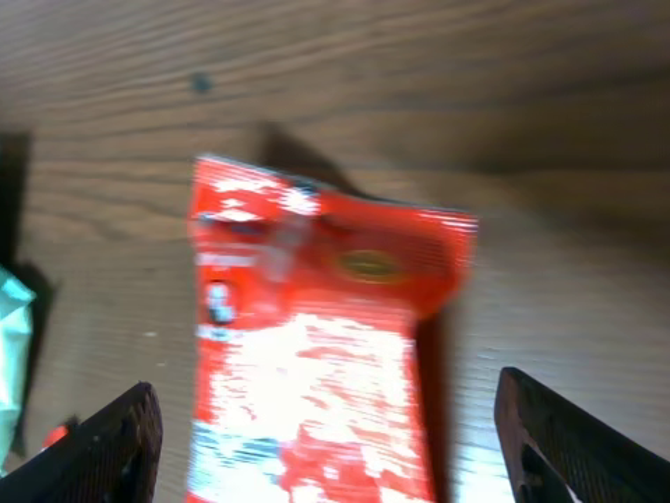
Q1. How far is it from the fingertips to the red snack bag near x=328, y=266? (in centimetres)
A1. 7.5 centimetres

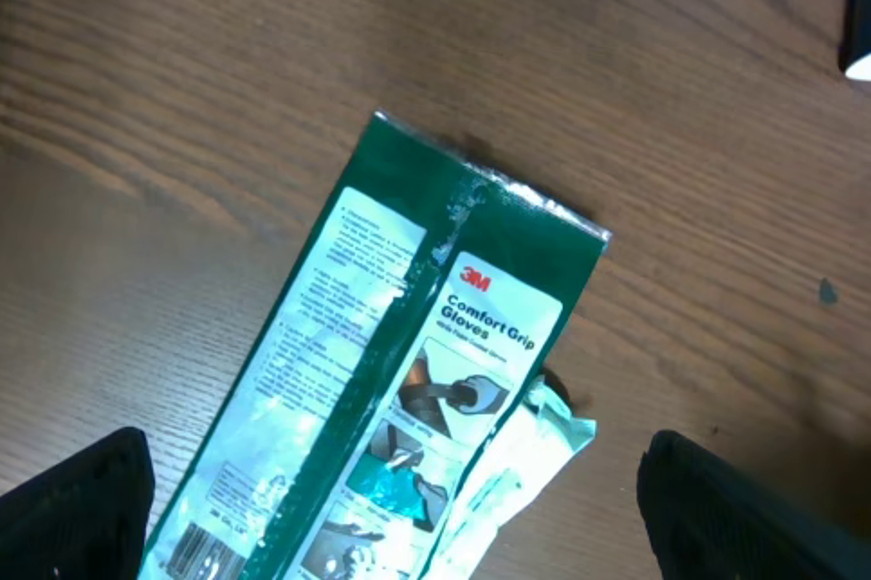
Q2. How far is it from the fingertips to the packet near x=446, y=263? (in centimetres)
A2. 20.8 centimetres

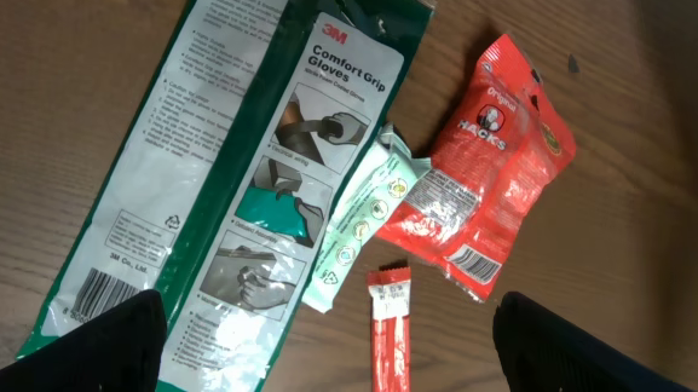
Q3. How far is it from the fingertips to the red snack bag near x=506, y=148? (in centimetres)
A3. 21.3 centimetres

